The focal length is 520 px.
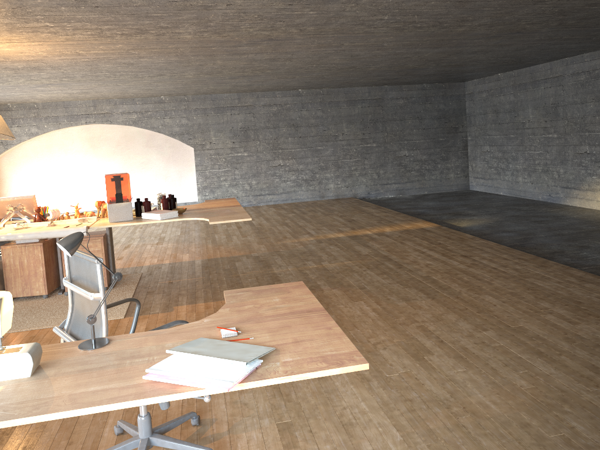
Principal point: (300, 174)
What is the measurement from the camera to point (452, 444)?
2.33 metres

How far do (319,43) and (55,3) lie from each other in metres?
3.04

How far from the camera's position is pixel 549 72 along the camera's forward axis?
9469mm

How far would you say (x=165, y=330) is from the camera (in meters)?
1.93

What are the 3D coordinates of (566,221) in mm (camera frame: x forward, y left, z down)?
(7778, -4014, 698)

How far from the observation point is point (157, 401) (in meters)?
1.42

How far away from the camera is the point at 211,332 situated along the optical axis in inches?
74.0

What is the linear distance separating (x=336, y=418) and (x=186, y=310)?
7.29 ft

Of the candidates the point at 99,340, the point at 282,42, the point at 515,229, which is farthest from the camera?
the point at 515,229

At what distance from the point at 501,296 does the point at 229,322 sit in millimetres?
3066

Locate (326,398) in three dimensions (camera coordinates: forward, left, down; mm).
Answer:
(2817, -145, 1217)

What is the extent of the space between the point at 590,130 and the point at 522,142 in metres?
1.83

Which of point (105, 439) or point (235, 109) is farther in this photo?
point (235, 109)

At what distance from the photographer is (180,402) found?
2.88 m

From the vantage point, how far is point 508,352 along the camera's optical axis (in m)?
3.23

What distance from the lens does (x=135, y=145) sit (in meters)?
11.3

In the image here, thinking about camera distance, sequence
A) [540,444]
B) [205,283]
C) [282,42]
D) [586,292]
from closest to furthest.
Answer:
1. [540,444]
2. [586,292]
3. [205,283]
4. [282,42]

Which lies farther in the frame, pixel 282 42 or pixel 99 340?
pixel 282 42

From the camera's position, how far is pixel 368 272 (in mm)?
5320

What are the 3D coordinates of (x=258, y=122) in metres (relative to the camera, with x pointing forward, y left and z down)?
(11.45, 0.91, -1.16)

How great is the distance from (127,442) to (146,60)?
4.97m

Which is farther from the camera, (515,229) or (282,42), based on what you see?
(515,229)

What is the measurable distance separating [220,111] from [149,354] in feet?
32.3
